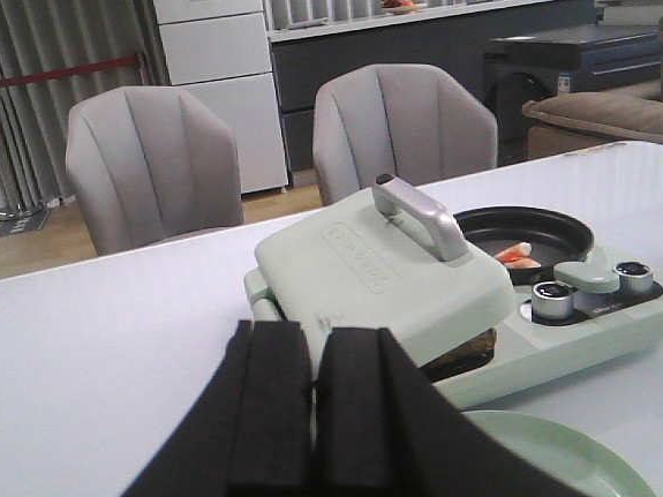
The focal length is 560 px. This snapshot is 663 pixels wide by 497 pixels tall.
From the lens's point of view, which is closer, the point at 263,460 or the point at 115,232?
the point at 263,460

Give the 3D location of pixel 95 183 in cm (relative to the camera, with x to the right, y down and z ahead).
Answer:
(-65.9, -18.0, 156.7)

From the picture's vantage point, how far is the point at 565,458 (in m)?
0.417

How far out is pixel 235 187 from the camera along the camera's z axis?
1739 millimetres

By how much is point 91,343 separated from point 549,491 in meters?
0.670

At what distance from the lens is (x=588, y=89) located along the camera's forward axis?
2.069 m

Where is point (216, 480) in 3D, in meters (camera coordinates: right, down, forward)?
(-0.014, 0.028, 0.069)

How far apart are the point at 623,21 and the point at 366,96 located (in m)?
1.636

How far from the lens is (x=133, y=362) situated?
610mm

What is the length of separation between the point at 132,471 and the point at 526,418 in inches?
12.35

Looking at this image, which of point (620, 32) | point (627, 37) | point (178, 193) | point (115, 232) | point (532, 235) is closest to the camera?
point (532, 235)

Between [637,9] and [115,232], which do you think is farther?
[637,9]

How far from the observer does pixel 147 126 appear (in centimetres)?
169.9

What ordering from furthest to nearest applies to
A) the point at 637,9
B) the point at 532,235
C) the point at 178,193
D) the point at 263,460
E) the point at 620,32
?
the point at 637,9 → the point at 620,32 → the point at 178,193 → the point at 532,235 → the point at 263,460

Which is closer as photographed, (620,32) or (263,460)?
(263,460)

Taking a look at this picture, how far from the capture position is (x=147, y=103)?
1.701 m

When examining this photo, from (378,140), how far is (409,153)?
0.092 m

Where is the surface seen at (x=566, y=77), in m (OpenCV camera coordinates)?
(0.855, -0.621, 2.071)

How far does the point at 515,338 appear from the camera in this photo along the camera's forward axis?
46.9cm

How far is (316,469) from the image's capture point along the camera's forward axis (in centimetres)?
8.4

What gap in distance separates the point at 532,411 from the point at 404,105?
3.715ft

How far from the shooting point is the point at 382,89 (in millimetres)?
1490
